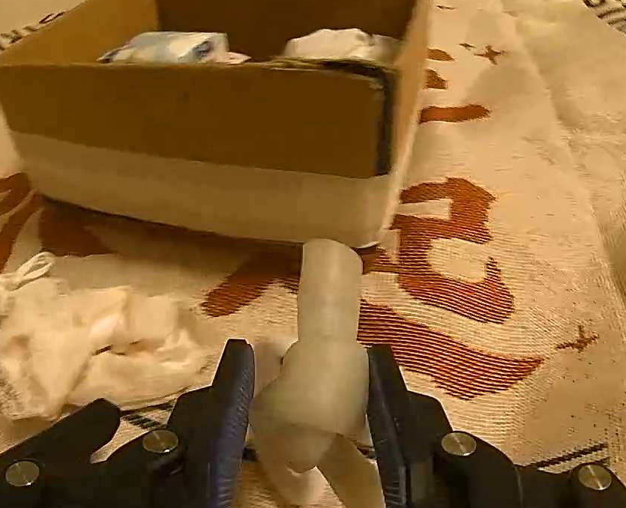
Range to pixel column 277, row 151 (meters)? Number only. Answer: 0.181
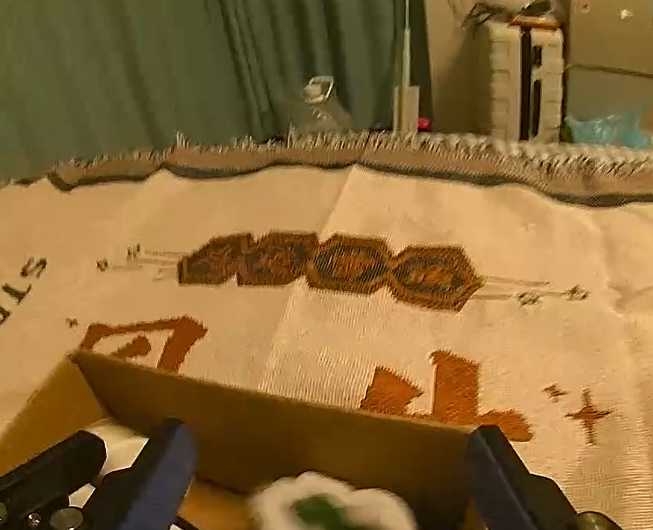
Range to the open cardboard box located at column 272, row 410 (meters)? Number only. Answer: 0.183
